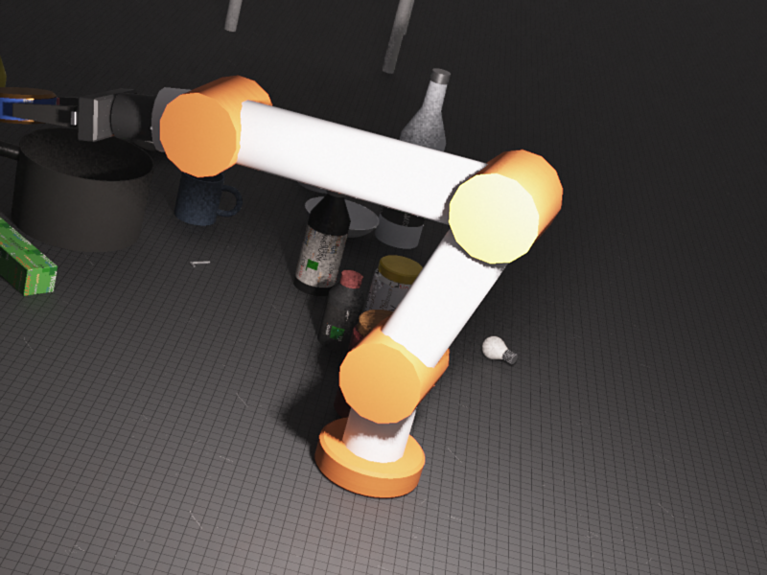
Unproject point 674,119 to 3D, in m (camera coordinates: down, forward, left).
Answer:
(-0.421, 3.574, -0.728)

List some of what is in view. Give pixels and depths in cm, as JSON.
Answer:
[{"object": "bulb", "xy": [498, 350], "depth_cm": 208.1}]

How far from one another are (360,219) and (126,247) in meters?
0.455

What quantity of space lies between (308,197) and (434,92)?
1.078ft

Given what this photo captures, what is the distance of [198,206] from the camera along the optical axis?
2264 millimetres

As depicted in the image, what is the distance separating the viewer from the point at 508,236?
1527 mm

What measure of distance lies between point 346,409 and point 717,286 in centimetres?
102.8

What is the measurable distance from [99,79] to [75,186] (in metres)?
0.803

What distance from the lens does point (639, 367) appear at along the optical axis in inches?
86.69

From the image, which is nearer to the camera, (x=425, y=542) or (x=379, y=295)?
(x=425, y=542)

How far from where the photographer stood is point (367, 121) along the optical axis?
9.725 feet

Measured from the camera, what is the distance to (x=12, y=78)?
2.679 meters

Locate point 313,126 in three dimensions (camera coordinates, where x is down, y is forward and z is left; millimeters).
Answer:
(-183, 1630, 80)

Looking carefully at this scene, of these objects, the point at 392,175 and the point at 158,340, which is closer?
the point at 392,175

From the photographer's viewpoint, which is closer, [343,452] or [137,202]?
[343,452]

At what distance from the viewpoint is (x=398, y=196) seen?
62.50 inches

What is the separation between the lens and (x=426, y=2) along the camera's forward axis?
13.327ft

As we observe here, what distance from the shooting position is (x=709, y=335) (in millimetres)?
2382
